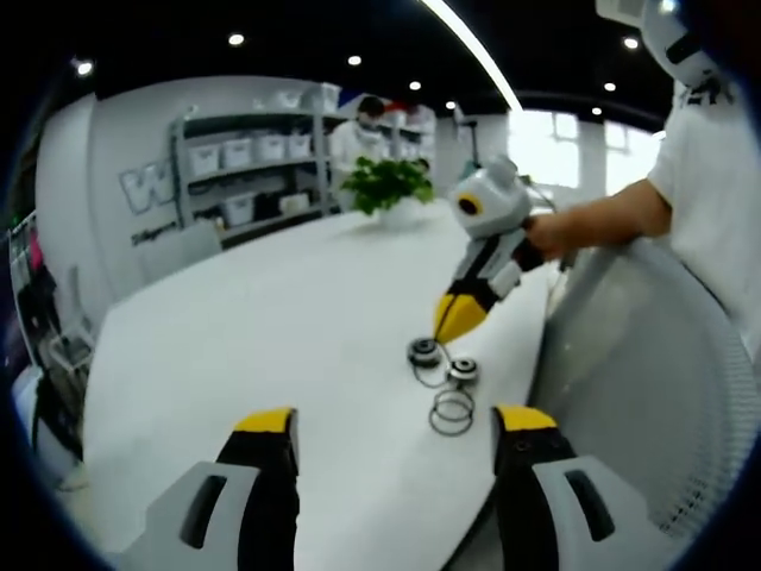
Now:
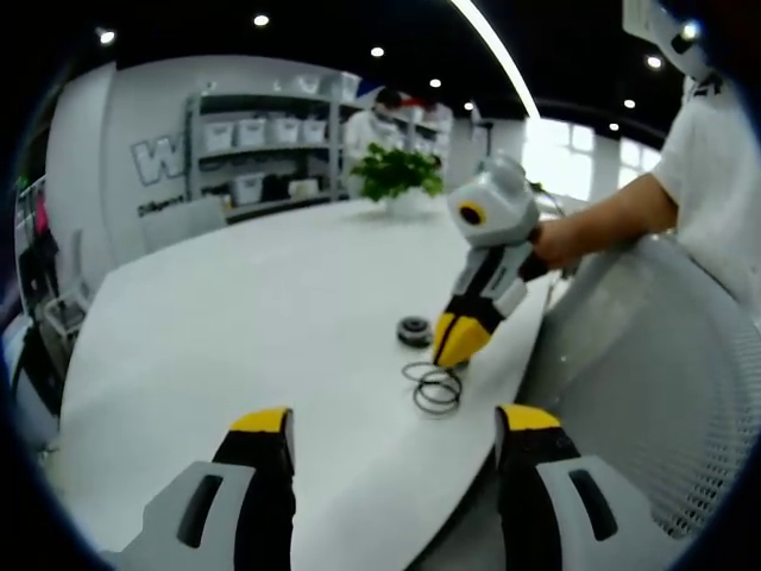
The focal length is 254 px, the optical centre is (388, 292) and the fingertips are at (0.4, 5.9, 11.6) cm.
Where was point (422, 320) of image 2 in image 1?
[429, 340]
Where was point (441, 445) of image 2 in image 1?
[456, 463]
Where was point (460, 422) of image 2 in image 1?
[474, 440]
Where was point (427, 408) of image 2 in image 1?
[442, 430]
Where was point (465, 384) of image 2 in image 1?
[476, 399]
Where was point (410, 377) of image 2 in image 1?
[424, 399]
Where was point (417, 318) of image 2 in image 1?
[426, 339]
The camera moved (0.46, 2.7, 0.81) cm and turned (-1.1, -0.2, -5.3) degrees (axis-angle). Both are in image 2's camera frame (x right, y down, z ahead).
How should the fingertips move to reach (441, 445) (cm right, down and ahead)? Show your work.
In image 1: (456, 463)
Lens distortion: too large to triangulate
Depth by eye ≈ 17.9 cm
Right of the camera ≈ 4.4 cm
Down from the camera ≈ 12.6 cm
Offset = (right, down, depth) − fingertips = (4.4, 12.6, 17.9) − (0.4, 5.9, 11.6) = (4.0, 6.7, 6.3) cm
Between the fingers? no
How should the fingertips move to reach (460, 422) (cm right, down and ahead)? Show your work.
In image 1: (474, 440)
Lens distortion: too large to triangulate
Depth by eye ≈ 19.8 cm
Right of the camera ≈ 6.5 cm
Down from the camera ≈ 11.6 cm
Offset = (right, down, depth) − fingertips = (6.5, 11.6, 19.8) − (0.4, 5.9, 11.6) = (6.1, 5.7, 8.2) cm
Between the fingers? no
